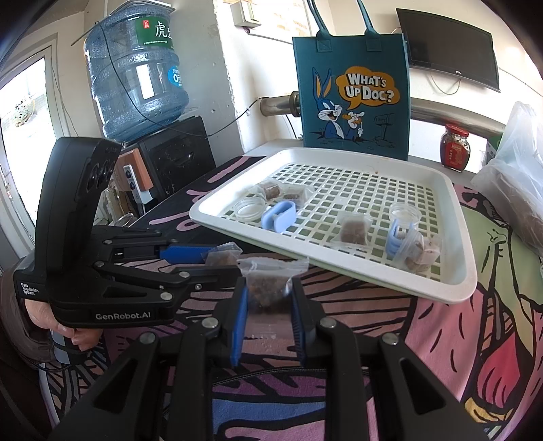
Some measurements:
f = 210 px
> What depth would a depth sensor at the camera report for the point at (249,72)?
47.8 cm.
> how far apart the point at (304,343) and the point at (128,340)
17.7 cm.
> The point at (128,340) or the point at (316,305): which one is farther away from the camera?
The point at (128,340).
> Let me know the depth of the point at (307,75).
37.0 cm.
> Ranking the point at (258,366) and the point at (420,116) by distance from the camera, which comes out farther?
The point at (420,116).
> How far away from the viewer does the point at (304,343) sit?
7.1 cm.
> Estimate, in the real 3D scene, the distance from the point at (316,305) to the point at (420,116).
53.3 cm.
